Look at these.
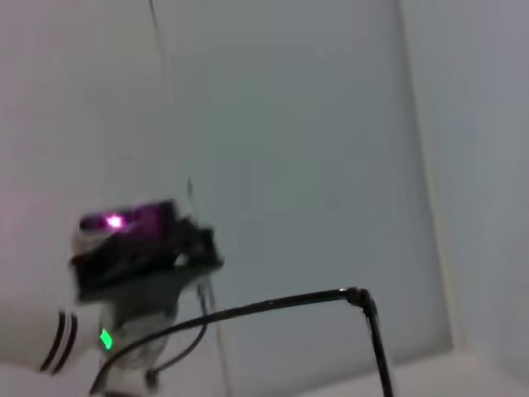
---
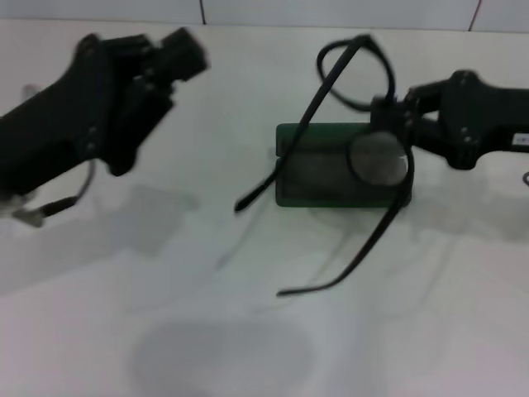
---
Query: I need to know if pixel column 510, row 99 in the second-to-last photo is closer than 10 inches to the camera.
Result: Nope.
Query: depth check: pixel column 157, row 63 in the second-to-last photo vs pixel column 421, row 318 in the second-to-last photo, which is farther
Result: Pixel column 421, row 318 in the second-to-last photo.
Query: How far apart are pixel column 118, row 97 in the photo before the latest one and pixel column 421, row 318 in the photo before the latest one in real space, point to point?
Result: 24.6 inches.
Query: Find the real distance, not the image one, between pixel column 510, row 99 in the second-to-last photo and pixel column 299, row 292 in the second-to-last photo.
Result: 16.9 inches.
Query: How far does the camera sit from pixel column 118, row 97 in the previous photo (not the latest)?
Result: 29.9 inches.
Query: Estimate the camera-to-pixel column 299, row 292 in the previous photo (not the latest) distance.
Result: 33.0 inches.
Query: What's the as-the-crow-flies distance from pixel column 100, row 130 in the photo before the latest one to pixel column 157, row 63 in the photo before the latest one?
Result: 5.2 inches.
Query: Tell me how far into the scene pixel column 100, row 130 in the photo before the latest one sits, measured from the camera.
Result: 29.7 inches.
